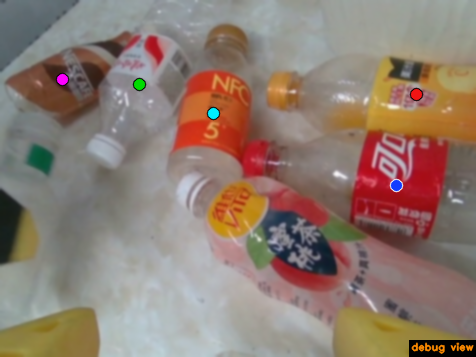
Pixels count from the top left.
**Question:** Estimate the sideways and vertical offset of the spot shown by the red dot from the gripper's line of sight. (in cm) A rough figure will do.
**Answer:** right by 13 and up by 2

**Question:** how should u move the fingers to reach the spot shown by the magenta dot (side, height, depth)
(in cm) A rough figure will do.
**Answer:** left by 15, up by 0 and forward by 31

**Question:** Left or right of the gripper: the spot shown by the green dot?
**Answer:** left

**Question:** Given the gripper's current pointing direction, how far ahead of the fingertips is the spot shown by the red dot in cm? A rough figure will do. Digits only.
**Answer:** 17

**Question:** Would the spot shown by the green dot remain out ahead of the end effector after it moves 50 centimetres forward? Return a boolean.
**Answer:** false

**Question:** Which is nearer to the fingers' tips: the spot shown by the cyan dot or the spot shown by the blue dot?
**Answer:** spot shown by the blue dot

